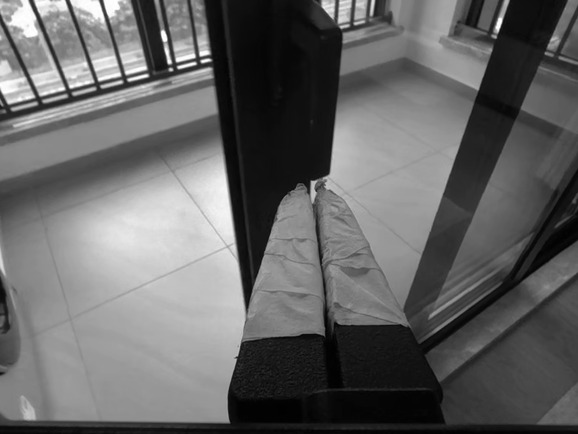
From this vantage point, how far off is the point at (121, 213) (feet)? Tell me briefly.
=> The camera is 6.2 ft from the point at (121, 213).
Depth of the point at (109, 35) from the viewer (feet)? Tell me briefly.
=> It's 6.6 ft away.
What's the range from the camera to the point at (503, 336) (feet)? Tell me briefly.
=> Estimated at 4.0 ft.
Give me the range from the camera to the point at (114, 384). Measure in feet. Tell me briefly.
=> 4.1 ft, roughly.
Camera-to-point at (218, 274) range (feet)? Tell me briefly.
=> 5.3 ft from the camera.
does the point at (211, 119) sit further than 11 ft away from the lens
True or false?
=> false
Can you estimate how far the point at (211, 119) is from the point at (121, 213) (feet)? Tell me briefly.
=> I get 2.6 ft.
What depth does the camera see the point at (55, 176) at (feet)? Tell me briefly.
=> Around 6.7 ft.
